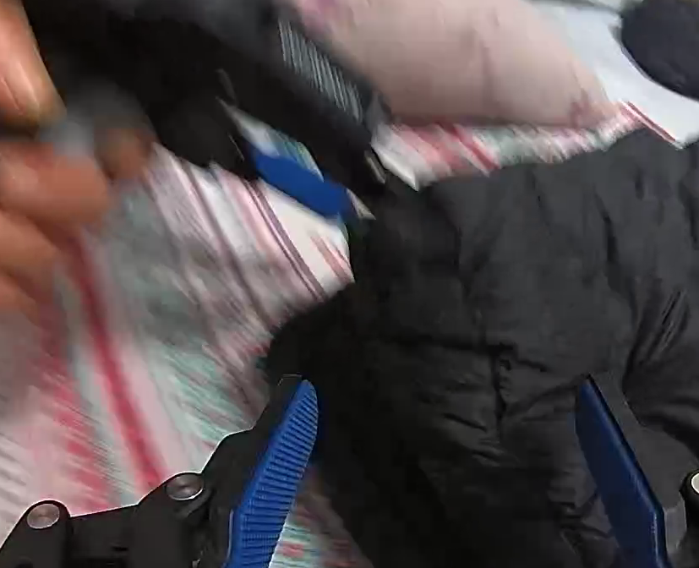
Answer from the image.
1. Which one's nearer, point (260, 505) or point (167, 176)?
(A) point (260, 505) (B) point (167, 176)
(A)
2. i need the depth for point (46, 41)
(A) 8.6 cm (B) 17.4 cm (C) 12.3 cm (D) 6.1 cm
(C)
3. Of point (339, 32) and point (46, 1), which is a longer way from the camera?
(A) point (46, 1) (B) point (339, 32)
(B)
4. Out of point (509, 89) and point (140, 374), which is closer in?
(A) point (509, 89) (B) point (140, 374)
(B)
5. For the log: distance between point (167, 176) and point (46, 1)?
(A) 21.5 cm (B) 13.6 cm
(A)
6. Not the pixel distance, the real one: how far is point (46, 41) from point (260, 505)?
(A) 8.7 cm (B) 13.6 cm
(B)
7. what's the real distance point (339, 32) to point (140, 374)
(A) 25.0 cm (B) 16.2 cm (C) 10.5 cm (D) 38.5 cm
(A)
